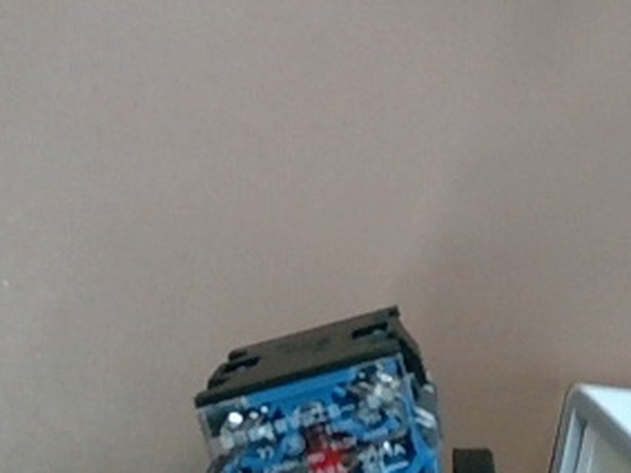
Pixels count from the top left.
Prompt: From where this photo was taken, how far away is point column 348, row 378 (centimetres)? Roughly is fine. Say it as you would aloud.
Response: Fourteen centimetres.

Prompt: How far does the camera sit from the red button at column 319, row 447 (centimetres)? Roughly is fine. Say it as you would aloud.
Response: Fourteen centimetres.

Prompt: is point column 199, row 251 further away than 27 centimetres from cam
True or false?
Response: True.

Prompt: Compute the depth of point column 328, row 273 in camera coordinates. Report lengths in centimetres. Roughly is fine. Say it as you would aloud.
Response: Forty-one centimetres.

